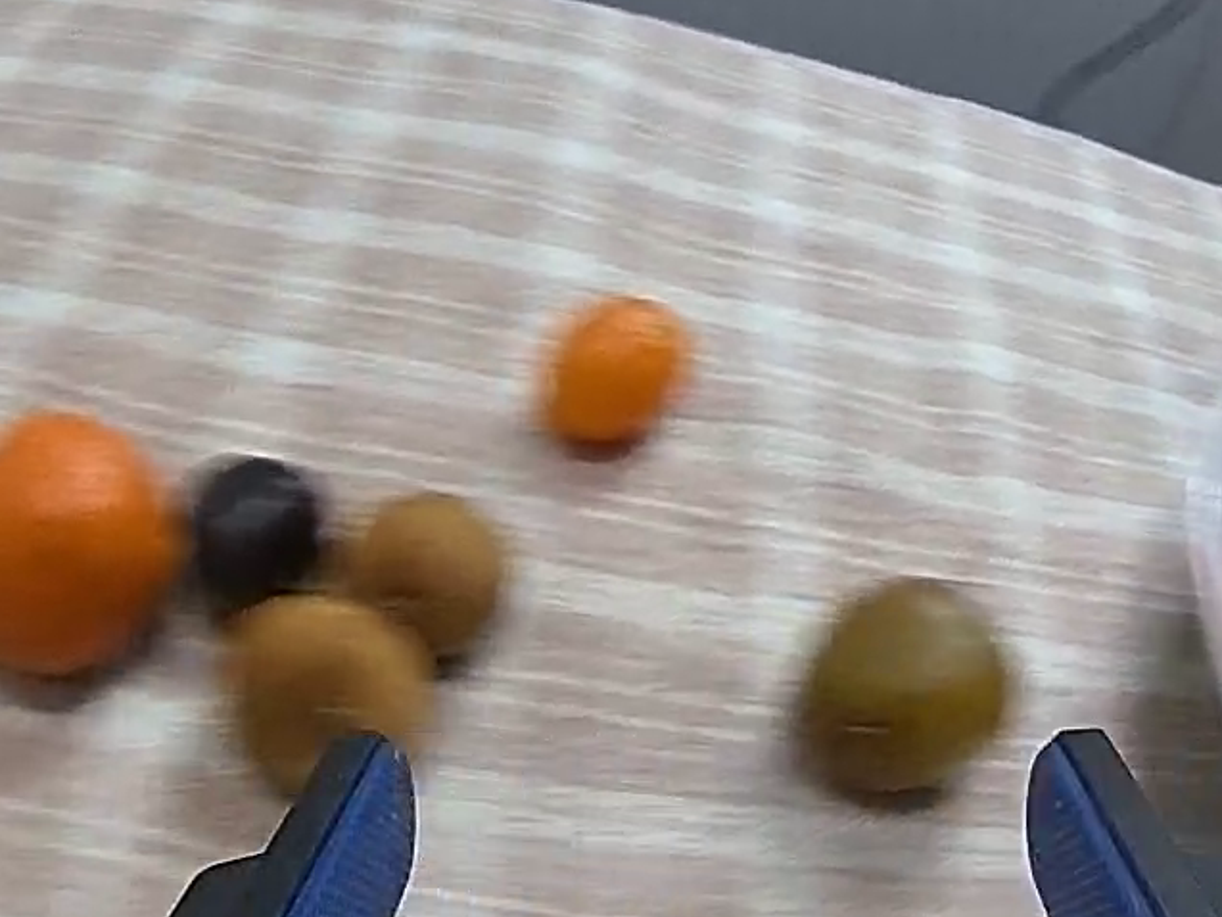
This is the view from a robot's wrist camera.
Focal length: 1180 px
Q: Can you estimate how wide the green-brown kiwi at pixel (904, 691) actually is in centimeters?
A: about 3.7cm
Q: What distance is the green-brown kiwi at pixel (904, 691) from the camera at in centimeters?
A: about 16.8cm
